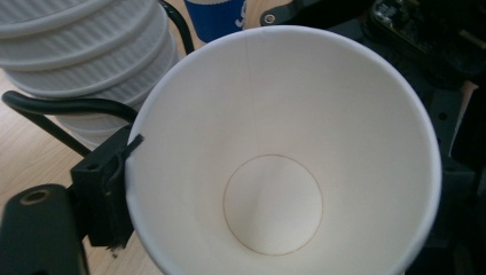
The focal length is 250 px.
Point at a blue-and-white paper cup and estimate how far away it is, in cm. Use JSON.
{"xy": [217, 14], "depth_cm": 25.7}
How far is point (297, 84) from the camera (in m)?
0.087
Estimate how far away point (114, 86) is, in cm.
10.9
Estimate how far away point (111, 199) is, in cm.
6.5
